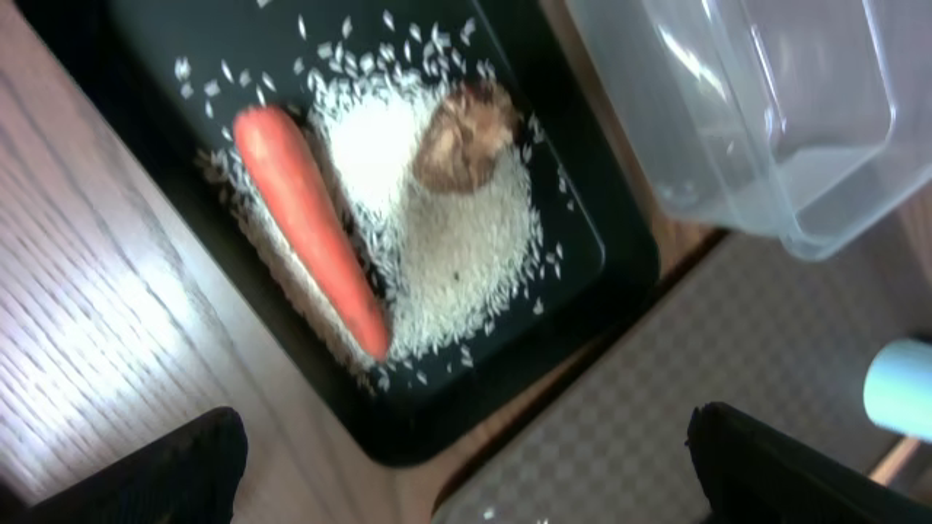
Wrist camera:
Exceeds 10 mm in width: the carrot? Return a boolean.
true

Estimate the actual length of the carrot. [mm] A rough figure will do.
133

So how far away from us is the carrot in this picture? [mm] A rough figure will do.
207

Find the real distance, not the image one, between the black tray at (114, 38) and the carrot at (280, 162). [mm] A rough figure will do.
94

